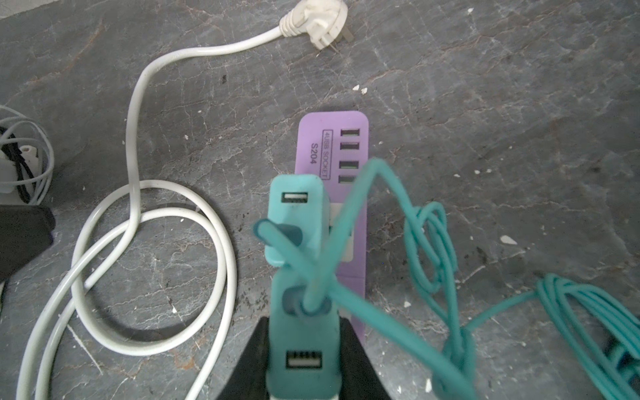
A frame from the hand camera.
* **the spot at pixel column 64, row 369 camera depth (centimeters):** 19.0
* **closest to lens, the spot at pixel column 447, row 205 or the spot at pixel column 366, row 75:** spot at pixel column 447, row 205
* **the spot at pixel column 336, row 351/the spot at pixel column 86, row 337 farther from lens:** spot at pixel column 86, row 337
